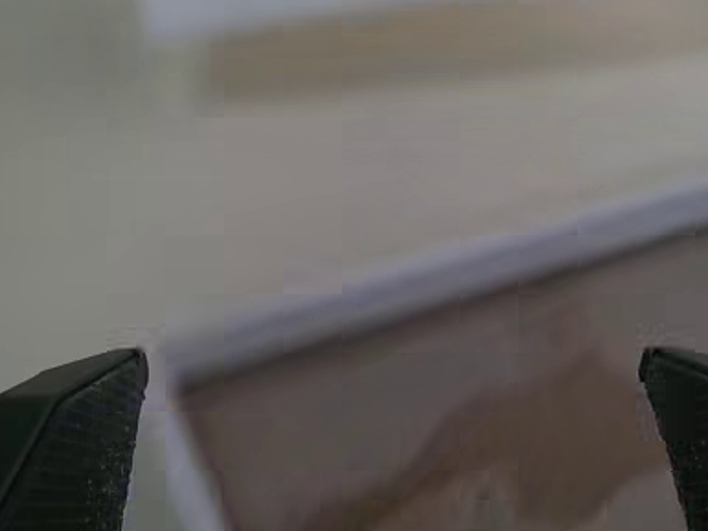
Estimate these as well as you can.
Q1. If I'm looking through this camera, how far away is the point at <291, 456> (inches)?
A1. It's roughly 5.9 in from the lens.

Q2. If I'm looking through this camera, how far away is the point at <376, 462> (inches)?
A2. It's roughly 6.0 in from the lens.

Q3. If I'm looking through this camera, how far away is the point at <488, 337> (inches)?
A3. It's roughly 6.7 in from the lens.

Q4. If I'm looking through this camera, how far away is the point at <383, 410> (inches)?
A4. It's roughly 6.2 in from the lens.

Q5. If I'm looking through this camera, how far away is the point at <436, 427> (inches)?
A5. It's roughly 6.2 in from the lens.

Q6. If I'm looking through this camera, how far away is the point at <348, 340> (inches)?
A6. It's roughly 6.5 in from the lens.

